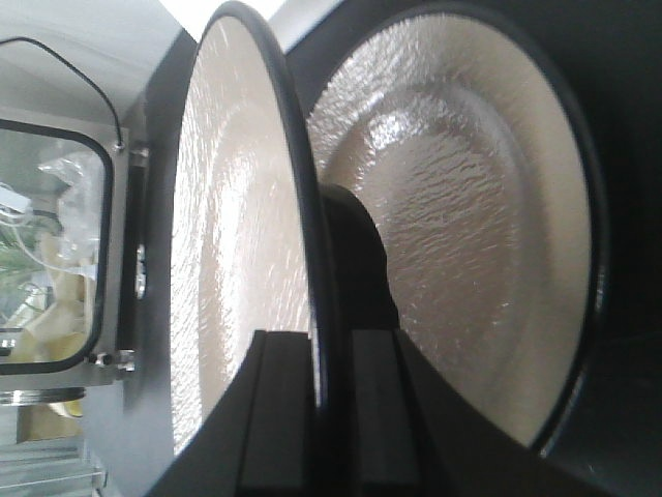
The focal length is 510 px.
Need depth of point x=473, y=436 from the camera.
2.9in

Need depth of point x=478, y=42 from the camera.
8.2in

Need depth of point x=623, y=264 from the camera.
7.9in

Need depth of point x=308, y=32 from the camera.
17.9in

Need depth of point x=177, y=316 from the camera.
11.0in

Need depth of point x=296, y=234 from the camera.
7.2in

